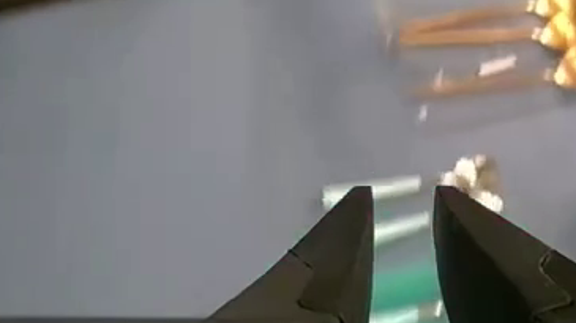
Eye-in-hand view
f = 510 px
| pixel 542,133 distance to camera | 45.8 centimeters. |
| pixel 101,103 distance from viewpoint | 58.9 centimeters. |
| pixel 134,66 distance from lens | 60.8 centimeters. |
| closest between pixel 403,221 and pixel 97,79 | Pixel 403,221. |
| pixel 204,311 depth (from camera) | 44.7 centimeters. |
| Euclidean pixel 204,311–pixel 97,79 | 30.7 centimeters. |
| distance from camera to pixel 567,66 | 46.9 centimeters. |
